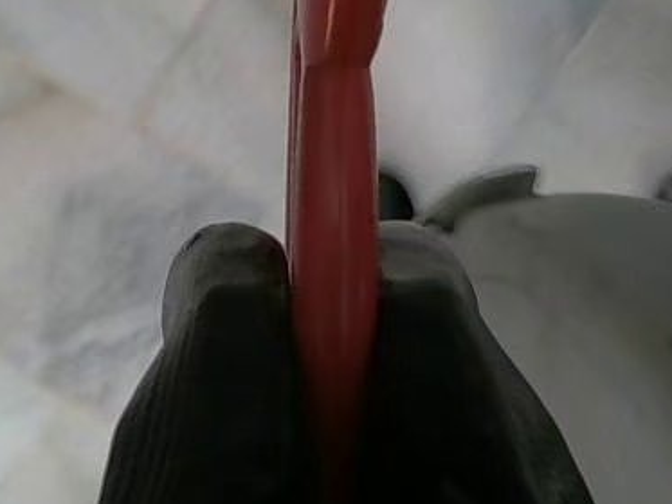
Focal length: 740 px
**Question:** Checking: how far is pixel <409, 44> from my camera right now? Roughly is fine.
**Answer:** Around 0.60 m.

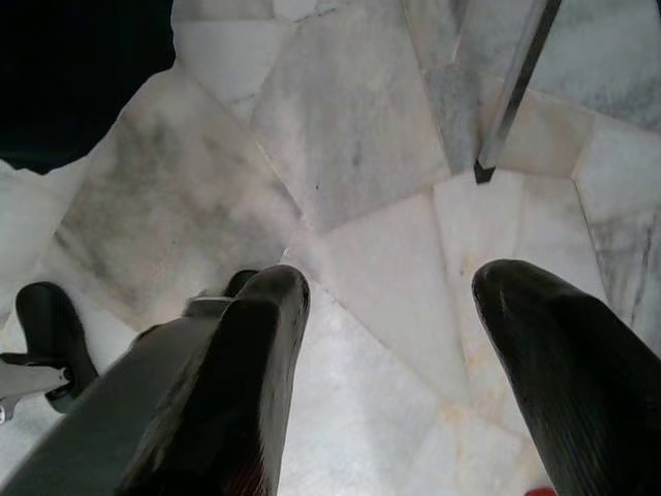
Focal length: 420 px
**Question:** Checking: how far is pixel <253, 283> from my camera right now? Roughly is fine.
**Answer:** Around 0.08 m.

